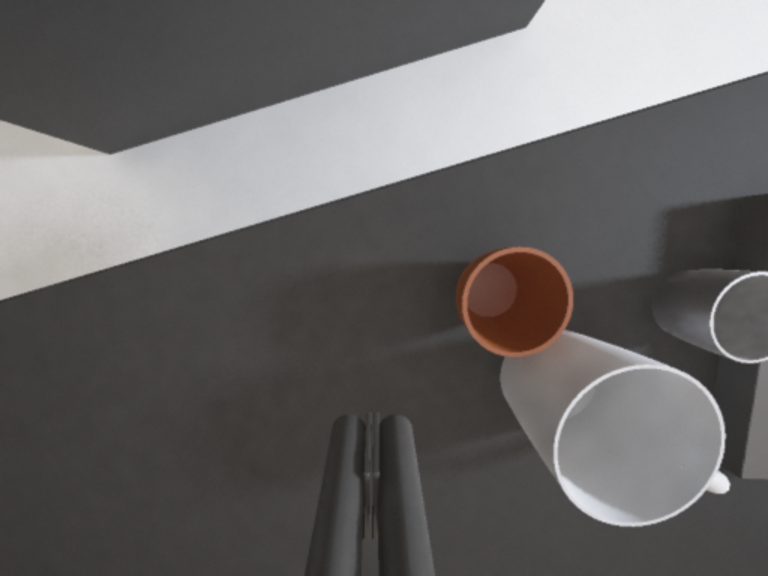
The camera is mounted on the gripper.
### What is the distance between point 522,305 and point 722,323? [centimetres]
13.2

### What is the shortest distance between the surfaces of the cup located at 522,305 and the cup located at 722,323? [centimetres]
7.9

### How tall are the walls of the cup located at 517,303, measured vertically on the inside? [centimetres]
4.8

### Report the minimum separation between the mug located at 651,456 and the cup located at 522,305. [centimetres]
0.8

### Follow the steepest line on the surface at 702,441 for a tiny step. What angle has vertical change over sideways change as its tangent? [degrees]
89

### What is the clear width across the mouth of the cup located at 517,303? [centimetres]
5.2

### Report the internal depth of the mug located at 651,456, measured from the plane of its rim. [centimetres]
8.4

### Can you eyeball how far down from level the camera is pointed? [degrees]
82

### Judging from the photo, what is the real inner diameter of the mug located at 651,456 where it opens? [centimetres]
7.3

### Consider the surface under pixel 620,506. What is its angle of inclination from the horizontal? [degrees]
89

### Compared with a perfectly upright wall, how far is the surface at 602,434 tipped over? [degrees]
4

